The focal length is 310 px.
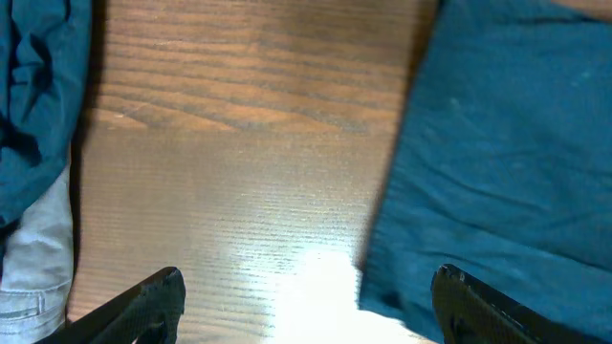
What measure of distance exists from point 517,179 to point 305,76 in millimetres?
192

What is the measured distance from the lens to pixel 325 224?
0.261m

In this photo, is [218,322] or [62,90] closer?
[62,90]

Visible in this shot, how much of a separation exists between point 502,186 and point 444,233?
6.1 cm

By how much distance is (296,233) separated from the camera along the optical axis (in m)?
0.262

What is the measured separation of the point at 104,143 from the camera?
0.851ft

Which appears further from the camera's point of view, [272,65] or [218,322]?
[218,322]

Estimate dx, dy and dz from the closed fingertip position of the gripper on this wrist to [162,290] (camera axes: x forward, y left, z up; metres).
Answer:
(-0.013, 0.038, 0.002)

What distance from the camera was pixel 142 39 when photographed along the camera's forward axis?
0.821 feet

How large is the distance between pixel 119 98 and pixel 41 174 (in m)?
0.080

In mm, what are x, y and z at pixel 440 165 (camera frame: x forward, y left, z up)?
(253, -107, 6)

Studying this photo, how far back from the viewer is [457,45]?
24.4 cm

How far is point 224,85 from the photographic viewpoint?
0.252m

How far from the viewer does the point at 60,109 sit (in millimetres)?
230

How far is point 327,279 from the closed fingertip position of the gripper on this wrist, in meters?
0.180

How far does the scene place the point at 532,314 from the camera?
6.3 centimetres

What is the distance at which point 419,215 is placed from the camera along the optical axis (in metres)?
0.258

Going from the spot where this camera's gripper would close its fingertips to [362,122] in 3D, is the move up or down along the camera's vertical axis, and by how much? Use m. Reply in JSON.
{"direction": "up", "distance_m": 0.074}

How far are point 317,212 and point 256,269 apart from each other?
73 millimetres

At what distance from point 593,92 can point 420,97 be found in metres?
0.136

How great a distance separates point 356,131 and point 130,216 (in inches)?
8.06

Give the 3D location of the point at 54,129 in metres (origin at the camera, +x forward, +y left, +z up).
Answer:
(0.231, 0.191, 0.032)

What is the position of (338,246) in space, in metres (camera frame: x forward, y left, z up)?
(0.262, -0.025, -0.062)

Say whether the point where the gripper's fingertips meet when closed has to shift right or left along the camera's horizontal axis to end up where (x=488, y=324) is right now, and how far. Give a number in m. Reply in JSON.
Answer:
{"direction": "right", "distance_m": 0.041}
